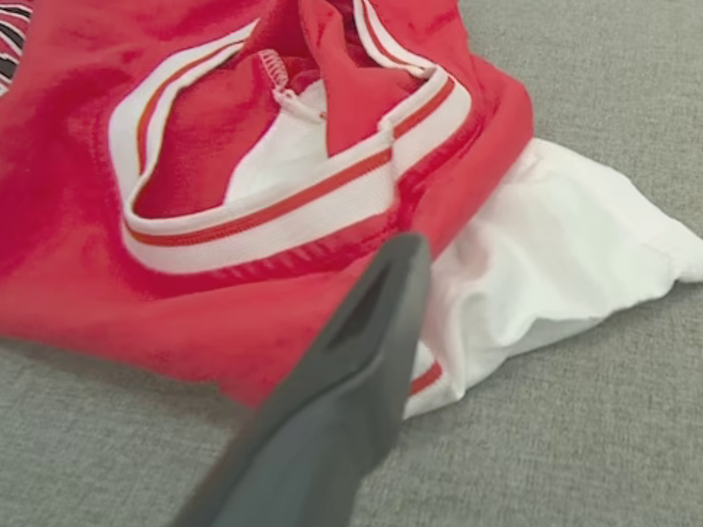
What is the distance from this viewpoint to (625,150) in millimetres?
225

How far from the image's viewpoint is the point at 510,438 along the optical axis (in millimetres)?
163

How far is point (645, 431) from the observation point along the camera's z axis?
0.16 metres

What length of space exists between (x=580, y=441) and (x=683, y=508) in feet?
0.09

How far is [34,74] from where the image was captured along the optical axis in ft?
0.76

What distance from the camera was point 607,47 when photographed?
27.5 centimetres

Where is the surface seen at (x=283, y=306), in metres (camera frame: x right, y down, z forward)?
(-0.013, 0.009, 0.162)

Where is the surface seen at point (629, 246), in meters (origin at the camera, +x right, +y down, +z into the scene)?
(0.075, -0.004, 0.183)

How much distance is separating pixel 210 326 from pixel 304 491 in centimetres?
9.3

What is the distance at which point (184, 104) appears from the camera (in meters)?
0.24

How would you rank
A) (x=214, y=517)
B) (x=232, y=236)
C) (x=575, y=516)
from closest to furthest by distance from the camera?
(x=214, y=517) < (x=575, y=516) < (x=232, y=236)

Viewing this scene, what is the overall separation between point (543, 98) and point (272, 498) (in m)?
0.21

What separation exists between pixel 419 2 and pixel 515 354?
0.524 feet

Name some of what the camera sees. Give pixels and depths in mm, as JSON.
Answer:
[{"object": "jersey", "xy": [125, 141], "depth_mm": 225}]

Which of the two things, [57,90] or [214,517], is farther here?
[57,90]

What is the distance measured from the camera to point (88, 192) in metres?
0.23

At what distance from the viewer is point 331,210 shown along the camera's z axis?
18.0 centimetres

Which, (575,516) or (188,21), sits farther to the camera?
(188,21)
